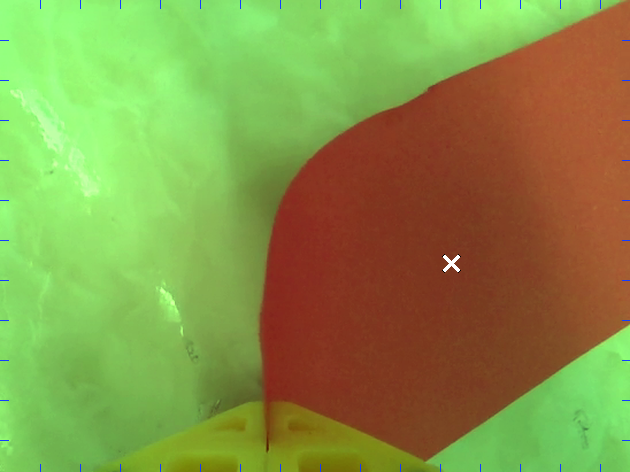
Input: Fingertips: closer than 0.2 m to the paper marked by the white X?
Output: yes
